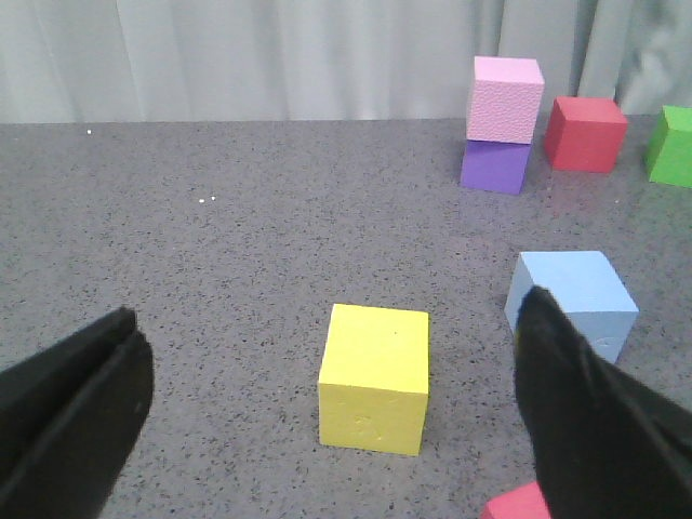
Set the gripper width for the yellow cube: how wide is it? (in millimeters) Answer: around 60 millimeters
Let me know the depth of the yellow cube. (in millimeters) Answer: around 291 millimeters
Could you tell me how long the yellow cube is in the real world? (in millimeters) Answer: around 84 millimeters
